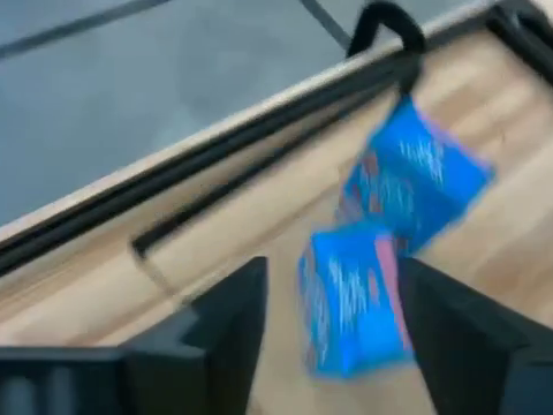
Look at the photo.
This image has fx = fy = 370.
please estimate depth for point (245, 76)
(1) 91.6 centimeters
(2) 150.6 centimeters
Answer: (2)
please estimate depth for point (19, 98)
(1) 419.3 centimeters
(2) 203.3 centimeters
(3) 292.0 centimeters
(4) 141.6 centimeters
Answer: (4)
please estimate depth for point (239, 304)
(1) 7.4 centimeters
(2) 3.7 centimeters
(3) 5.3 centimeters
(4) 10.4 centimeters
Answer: (1)
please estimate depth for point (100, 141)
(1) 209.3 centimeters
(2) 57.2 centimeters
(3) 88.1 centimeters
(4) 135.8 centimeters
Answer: (4)
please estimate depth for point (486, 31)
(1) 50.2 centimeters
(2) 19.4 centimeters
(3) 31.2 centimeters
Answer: (1)
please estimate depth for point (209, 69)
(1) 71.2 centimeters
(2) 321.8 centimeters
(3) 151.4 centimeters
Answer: (3)
